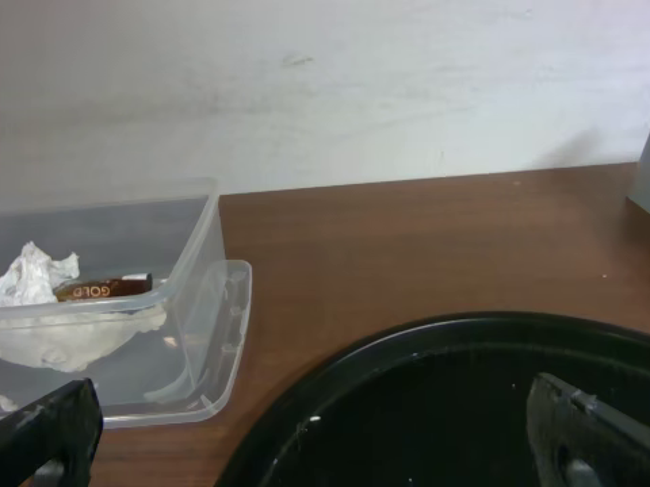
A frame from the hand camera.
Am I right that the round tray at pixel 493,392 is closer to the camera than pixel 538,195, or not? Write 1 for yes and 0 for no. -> 1
